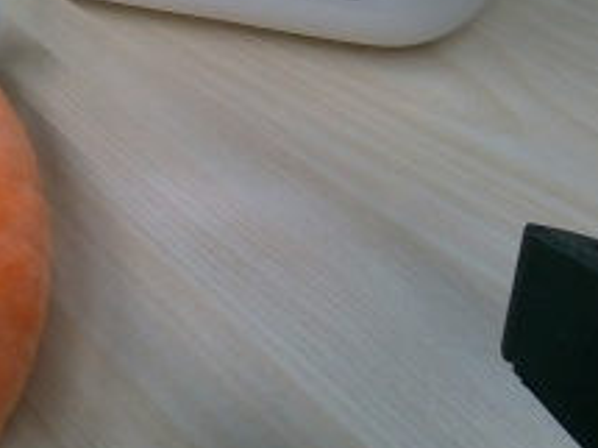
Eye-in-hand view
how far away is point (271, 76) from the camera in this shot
7.9 inches.
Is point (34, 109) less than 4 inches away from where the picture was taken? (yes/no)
No.
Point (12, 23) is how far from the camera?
8.2 inches.
